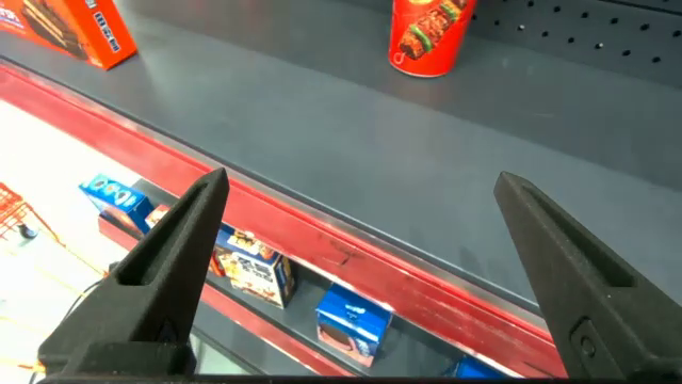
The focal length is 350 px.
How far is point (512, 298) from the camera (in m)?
0.224
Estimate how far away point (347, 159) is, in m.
0.297
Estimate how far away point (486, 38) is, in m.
0.418
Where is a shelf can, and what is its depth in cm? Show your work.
Location: (432, 32)
Edges: (390, 38), (461, 38)
Size in the image = 461 - 390 = 71 px
True size: about 6.8 cm
Depth = focal length * true size / size in the image = 350 * 6.8 / 71 = 33.5 cm
